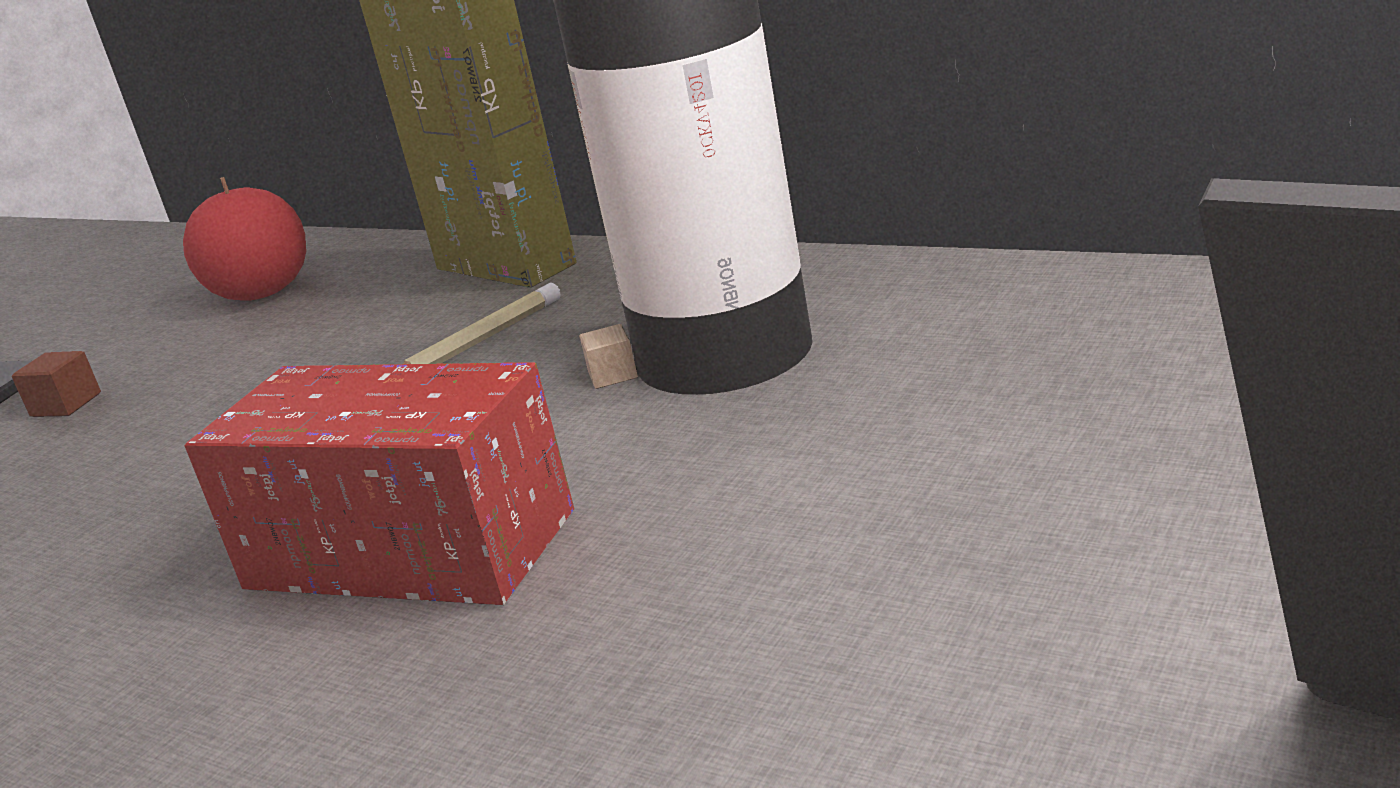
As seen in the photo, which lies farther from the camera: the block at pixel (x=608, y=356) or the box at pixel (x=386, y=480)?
The block.
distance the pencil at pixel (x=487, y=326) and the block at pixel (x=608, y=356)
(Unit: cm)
11.2 cm.
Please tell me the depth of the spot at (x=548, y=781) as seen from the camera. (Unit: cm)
41.8 cm.
